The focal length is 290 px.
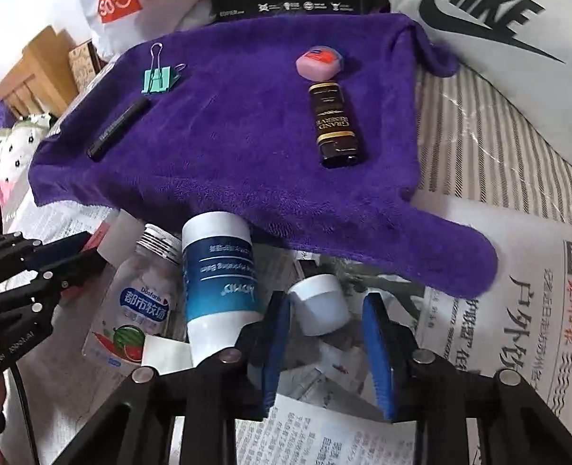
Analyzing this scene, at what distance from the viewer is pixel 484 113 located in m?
0.173

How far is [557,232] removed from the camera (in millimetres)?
111

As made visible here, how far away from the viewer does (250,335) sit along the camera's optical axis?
0.306 ft

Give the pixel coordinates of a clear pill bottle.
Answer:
[138,297]

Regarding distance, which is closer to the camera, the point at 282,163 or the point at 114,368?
the point at 114,368

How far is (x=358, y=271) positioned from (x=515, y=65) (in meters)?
0.191

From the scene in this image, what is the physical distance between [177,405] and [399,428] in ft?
0.312

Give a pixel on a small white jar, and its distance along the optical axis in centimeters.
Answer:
(321, 302), 11.5 centimeters

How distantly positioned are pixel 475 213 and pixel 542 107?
11.3 cm

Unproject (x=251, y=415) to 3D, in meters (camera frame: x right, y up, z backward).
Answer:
(-0.011, -0.050, -0.068)

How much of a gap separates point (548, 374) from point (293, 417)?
0.421ft

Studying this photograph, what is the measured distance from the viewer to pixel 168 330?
14.4cm

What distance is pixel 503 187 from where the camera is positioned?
14.2 centimetres

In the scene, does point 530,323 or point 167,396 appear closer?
point 167,396

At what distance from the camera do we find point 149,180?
0.489 feet

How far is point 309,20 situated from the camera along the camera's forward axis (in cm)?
21.7

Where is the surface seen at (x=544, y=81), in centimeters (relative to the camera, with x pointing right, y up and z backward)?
(17.2, 10.5, -11.9)

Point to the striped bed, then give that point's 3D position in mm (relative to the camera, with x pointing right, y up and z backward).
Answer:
(508, 160), at (148, 49, -150)

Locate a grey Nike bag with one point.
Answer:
[555, 22]

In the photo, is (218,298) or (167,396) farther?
(218,298)

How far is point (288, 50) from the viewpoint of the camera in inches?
9.38

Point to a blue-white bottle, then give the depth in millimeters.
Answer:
(221,278), 119 millimeters
